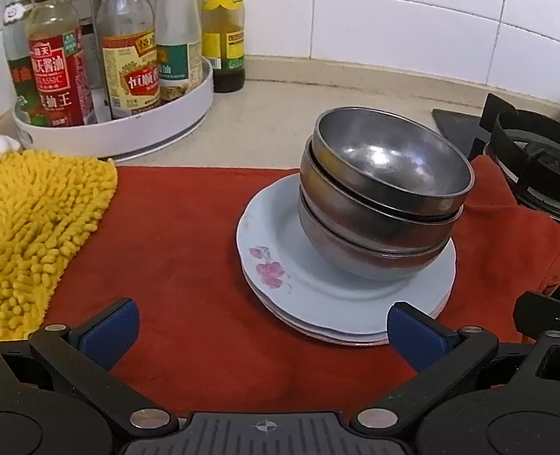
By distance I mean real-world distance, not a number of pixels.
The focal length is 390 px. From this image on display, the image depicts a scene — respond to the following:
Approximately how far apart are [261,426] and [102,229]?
1.032ft

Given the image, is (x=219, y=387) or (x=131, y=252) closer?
(x=219, y=387)

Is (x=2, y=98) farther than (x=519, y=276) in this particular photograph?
Yes

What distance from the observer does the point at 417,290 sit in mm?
269

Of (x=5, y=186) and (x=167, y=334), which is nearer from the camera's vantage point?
(x=167, y=334)

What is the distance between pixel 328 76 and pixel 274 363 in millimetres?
490

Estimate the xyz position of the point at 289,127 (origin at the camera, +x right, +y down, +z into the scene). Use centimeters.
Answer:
(1.3, -13.0, 48.8)

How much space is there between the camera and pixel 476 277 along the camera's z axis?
0.303 meters

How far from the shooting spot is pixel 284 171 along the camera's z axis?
40.5 centimetres

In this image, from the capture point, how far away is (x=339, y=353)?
250 mm

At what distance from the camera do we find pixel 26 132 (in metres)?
0.387

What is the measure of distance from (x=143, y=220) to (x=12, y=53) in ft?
0.892

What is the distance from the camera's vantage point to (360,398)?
0.745 ft

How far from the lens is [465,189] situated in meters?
0.217

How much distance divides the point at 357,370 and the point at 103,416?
0.209 meters

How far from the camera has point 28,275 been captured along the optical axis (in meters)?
0.269

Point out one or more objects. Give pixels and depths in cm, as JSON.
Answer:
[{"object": "red cloth", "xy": [185, 238], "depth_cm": 32.6}, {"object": "yellow chenille mat", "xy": [4, 233], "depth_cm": 30.5}, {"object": "beige countertop", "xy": [298, 114], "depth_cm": 51.9}]

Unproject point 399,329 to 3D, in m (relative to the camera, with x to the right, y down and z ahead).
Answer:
(0.041, 0.035, 0.125)
